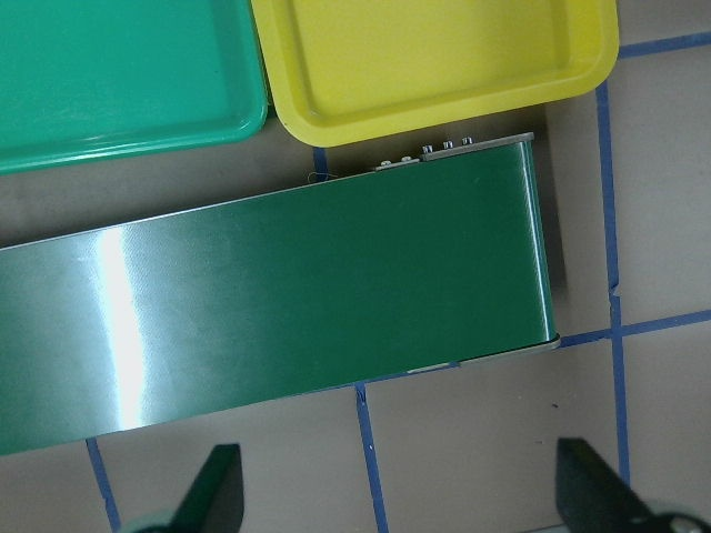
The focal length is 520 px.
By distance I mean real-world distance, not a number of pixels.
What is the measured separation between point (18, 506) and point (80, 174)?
0.313 metres

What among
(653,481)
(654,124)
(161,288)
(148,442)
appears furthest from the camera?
(653,481)

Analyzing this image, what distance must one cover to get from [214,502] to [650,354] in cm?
46.7

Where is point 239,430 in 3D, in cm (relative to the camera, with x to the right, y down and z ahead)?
(-10.7, 14.8, 46.7)

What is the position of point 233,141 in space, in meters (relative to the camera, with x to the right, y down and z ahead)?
(-0.094, -0.095, 0.394)

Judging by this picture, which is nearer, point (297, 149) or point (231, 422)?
point (297, 149)

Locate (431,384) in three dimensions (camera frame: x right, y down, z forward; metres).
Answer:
(0.067, 0.107, 0.469)

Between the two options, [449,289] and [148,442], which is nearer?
[449,289]

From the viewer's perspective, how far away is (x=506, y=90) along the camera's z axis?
394 millimetres

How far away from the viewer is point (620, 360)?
0.474m

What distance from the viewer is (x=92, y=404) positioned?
1.246ft

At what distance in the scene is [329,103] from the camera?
41.4 centimetres

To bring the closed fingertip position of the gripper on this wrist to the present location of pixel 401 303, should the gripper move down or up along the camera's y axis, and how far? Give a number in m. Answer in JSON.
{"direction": "up", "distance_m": 0.030}

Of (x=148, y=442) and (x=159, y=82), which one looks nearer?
(x=159, y=82)

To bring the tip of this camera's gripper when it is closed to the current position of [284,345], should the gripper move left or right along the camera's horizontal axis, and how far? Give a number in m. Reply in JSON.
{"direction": "left", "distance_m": 0.065}

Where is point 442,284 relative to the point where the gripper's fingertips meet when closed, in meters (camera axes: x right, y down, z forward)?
(0.050, -0.044, 0.217)

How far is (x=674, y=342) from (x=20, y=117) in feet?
1.935

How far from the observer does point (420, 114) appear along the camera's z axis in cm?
39.3

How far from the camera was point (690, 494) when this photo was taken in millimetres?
508

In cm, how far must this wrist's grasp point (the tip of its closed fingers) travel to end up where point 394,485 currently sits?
36.0

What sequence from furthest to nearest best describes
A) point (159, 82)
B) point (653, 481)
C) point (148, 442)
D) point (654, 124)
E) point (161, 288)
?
point (653, 481), point (148, 442), point (654, 124), point (159, 82), point (161, 288)

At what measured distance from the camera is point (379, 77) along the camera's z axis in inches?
16.22

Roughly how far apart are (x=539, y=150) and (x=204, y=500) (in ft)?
1.296

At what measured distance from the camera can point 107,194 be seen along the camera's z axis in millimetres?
419

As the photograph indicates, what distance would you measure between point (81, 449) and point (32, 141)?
0.269 meters

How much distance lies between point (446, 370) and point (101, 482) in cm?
33.0

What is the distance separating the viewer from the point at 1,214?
0.418 m
